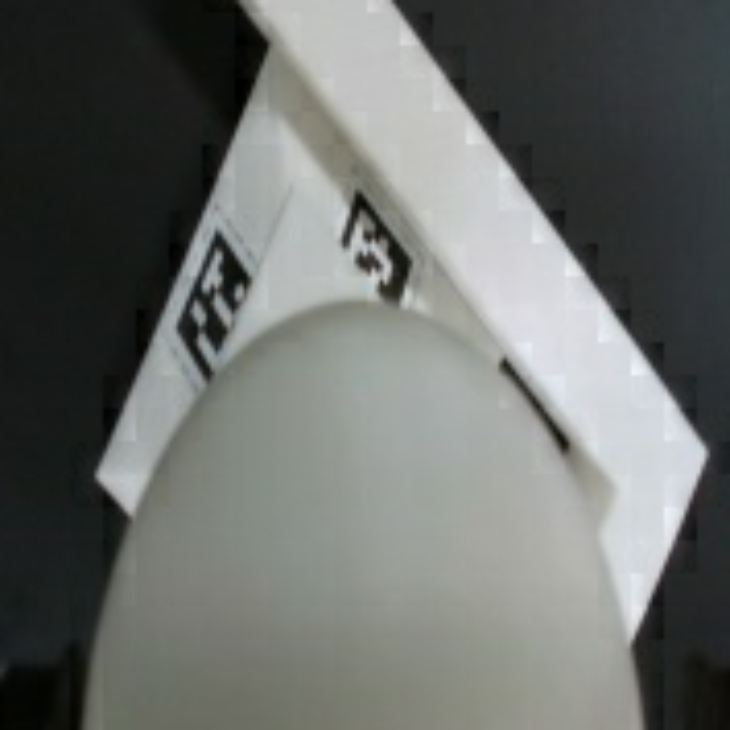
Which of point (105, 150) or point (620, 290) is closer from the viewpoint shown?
point (105, 150)

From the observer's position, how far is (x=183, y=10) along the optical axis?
0.184 m

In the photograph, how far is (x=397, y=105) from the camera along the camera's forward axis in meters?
0.165

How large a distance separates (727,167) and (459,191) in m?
0.102

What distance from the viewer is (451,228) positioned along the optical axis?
17.0 centimetres

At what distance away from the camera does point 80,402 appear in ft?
0.621

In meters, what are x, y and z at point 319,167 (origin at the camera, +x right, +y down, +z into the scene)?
(-0.013, -0.031, 0.179)

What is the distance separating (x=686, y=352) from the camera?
21.7 cm

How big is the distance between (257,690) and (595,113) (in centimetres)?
17.5

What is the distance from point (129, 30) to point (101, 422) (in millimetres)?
64

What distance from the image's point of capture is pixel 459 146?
0.168 metres

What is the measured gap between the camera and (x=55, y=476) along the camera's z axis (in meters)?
0.190

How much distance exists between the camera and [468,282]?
0.172 m

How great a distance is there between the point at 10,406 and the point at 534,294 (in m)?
0.149

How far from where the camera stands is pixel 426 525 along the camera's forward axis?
6.6 centimetres

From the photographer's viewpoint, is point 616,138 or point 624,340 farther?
point 616,138

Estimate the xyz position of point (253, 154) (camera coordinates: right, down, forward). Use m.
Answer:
(-0.031, -0.033, 0.178)

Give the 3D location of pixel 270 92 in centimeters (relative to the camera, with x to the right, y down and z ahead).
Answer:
(-2.6, -4.2, 17.8)

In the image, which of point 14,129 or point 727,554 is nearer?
point 14,129

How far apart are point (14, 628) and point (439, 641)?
172mm

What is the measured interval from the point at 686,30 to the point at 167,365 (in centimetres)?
16.8
